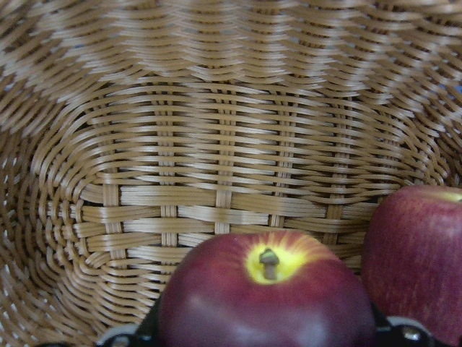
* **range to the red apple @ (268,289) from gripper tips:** 5.3 cm.
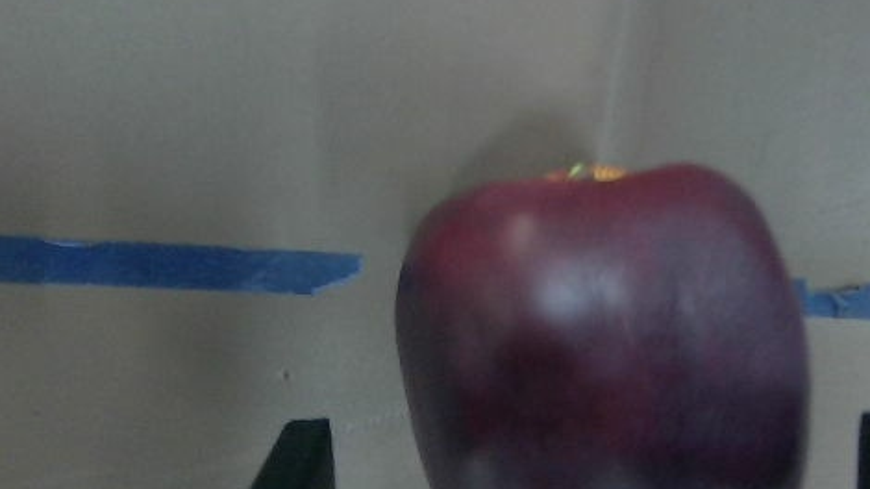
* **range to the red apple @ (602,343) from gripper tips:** 1.7 cm.
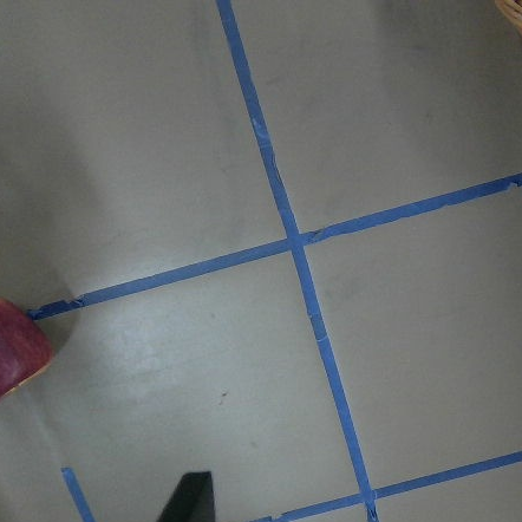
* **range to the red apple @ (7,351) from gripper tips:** 33.2 cm.
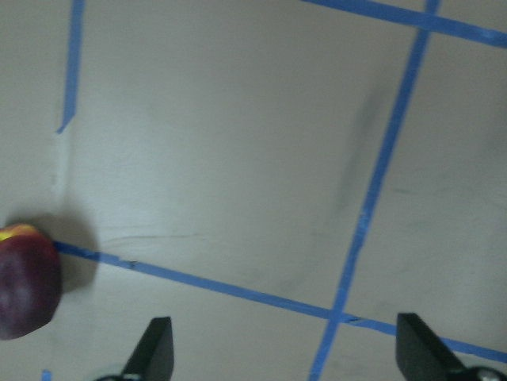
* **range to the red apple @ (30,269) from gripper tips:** 21.2 cm.
